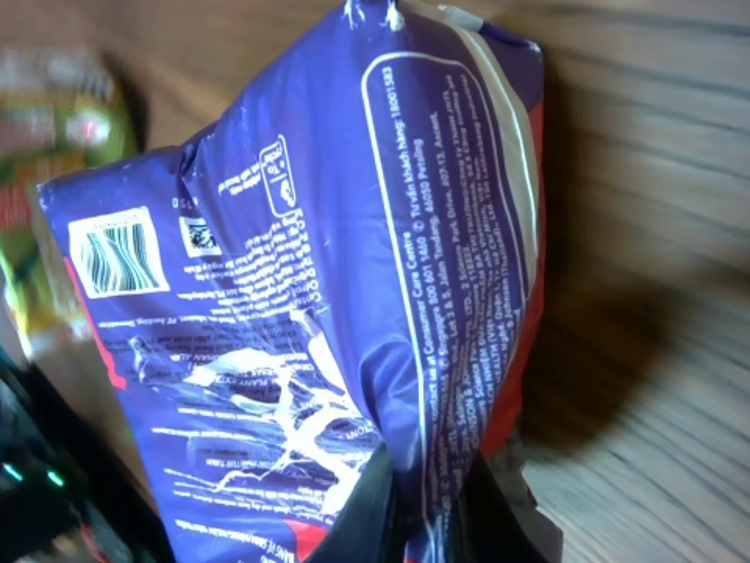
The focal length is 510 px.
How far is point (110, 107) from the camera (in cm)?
19.7
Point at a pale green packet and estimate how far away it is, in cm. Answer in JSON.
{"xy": [30, 103], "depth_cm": 17.8}
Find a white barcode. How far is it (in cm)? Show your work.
Pixel: (113, 240)
Edges: (107, 214), (124, 294)
Apparent span = sqrt((124 - 107)^2 + (294 - 214)^2) = 82 px
True span ≈ 1.8 cm
Depth = focal length * true span / apparent span = 510 * 1.8 / 82 = 11.2 cm
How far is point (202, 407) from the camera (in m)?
0.121
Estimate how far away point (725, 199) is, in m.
0.093
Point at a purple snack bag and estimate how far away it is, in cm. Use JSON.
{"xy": [303, 251], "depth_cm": 9.2}
